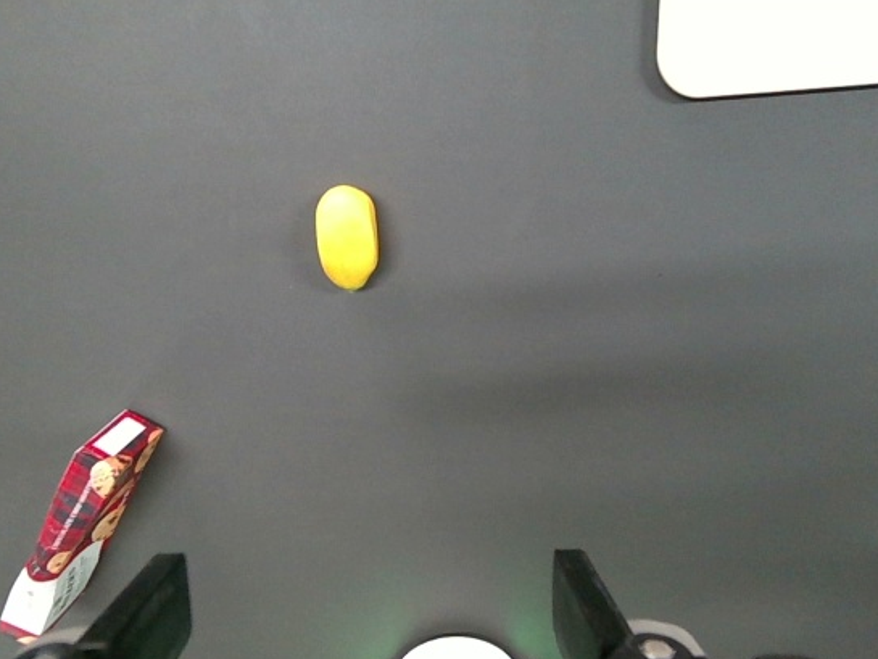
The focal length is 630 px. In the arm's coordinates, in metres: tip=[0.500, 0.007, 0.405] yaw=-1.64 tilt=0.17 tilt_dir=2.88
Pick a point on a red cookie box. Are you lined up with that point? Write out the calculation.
Red cookie box: pixel (81, 522)
Where the gripper would land: (407, 276)
Error right in the picture ≈ -0.258 m
Error up in the picture ≈ -0.182 m
Picture right, in the arm's axes = (cos(yaw), sin(yaw)) = (cos(-1.64), sin(-1.64)) = (-0.069, -0.998)
Picture up, in the arm's axes = (-sin(yaw), cos(yaw)) = (0.998, -0.069)
Move = error right * picture right + error up * picture up = -0.258 * (-0.069, -0.998) + (-0.182) * (0.998, -0.069) = (-0.164, 0.270) m
New position = tip + move = (0.500, 0.007) + (-0.164, 0.270) = (0.336, 0.277) m
Distance to move = sqrt((-0.164)^2 + 0.270^2) = 0.316 m
Lined up (within 0.02 m)? 0.316 >= 0.02, so no
